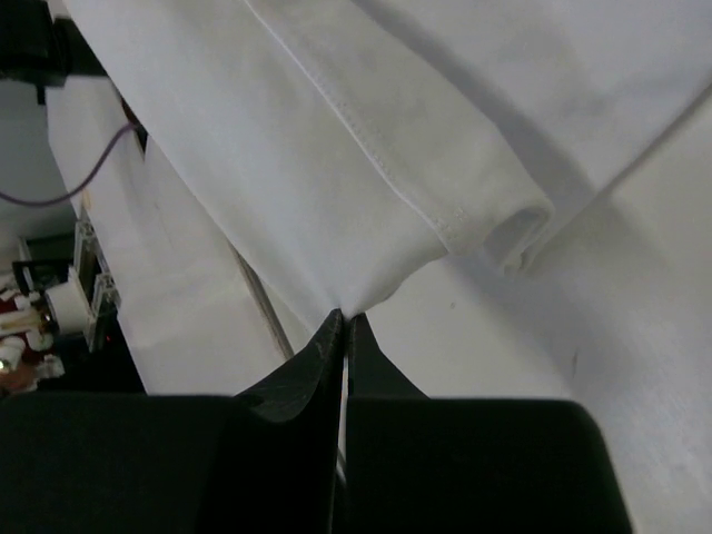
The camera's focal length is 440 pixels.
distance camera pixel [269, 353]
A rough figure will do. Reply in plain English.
Approximately 421 millimeters.
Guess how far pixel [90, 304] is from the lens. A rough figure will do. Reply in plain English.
About 962 millimeters from the camera.
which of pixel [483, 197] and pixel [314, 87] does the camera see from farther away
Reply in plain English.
Looks like pixel [314, 87].
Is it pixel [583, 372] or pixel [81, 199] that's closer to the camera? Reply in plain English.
That's pixel [583, 372].
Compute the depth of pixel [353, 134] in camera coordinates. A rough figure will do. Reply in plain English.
I'd say 160 millimeters.
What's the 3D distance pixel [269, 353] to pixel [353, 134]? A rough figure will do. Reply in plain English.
Approximately 307 millimeters.
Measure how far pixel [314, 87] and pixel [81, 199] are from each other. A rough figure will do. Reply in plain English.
Looks like 896 millimeters.
